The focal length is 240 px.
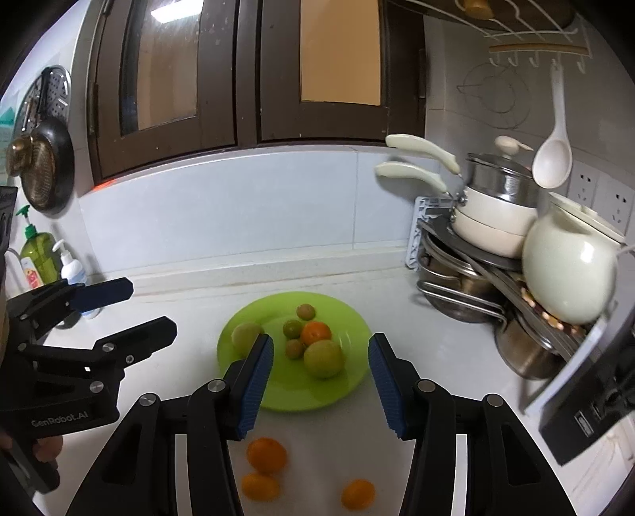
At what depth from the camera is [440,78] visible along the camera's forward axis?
34.2 centimetres

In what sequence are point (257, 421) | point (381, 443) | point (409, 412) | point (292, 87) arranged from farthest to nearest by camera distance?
1. point (292, 87)
2. point (257, 421)
3. point (381, 443)
4. point (409, 412)

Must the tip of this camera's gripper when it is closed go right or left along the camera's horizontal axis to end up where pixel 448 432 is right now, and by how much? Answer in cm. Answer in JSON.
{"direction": "right", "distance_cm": 3.5}

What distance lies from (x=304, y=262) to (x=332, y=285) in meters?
0.071

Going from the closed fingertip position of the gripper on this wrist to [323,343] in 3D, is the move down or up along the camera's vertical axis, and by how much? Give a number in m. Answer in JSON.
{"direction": "down", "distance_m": 0.051}

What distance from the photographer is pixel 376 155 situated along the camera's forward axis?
408 mm

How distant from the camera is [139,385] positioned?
26.1cm

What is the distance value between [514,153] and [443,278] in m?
0.251

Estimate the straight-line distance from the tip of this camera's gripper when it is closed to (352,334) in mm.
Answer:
236

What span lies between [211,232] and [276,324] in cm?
21.5

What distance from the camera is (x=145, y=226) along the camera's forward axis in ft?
1.266

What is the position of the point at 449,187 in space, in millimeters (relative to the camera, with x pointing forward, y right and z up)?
(417, 252, 168)

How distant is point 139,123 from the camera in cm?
33.5

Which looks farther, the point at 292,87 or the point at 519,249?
the point at 292,87

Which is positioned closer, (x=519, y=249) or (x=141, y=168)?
(x=519, y=249)

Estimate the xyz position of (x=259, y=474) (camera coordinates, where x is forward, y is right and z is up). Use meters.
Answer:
(0.173, -0.061, -0.198)

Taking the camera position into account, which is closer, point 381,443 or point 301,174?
point 381,443

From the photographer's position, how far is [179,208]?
387 mm

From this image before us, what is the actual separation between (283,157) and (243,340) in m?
0.300

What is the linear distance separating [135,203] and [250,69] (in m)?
0.337

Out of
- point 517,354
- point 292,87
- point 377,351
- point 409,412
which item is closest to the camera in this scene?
point 409,412

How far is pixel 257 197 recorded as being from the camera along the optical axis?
0.413 meters

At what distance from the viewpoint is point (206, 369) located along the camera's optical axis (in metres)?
0.306

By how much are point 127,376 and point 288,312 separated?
0.300m

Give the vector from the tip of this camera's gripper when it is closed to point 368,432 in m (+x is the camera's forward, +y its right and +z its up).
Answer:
(0.107, 0.053, -0.149)

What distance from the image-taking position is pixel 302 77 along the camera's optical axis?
0.365m

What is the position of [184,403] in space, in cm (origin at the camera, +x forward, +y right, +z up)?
(6.7, -4.9, -4.6)
